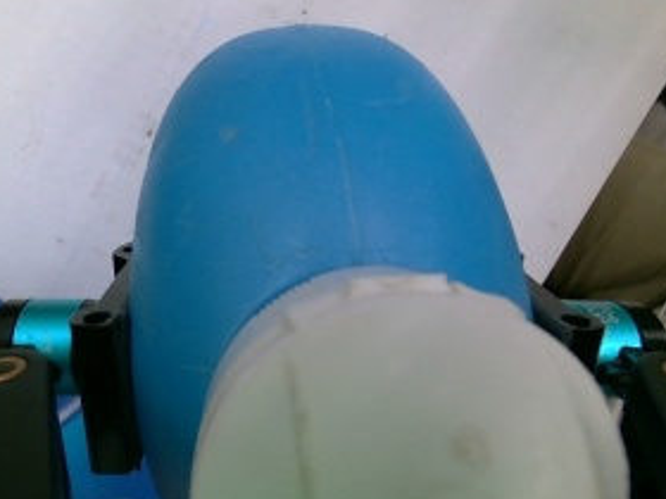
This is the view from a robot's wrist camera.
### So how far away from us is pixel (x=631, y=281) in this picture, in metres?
0.549 metres

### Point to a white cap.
(x=410, y=424)

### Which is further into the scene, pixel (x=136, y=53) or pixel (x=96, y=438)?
pixel (x=136, y=53)

